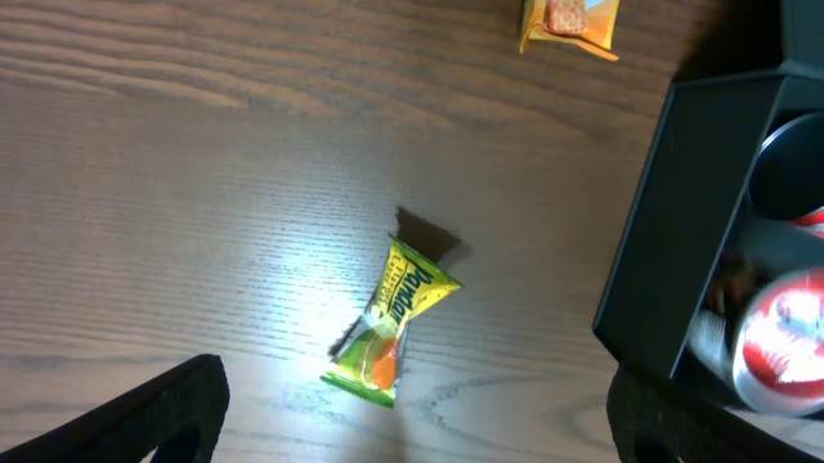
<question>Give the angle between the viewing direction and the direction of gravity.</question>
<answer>16°</answer>
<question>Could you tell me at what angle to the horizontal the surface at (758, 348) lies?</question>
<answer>11°</answer>
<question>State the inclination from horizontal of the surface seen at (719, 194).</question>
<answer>89°</answer>
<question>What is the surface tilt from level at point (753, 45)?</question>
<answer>0°</answer>
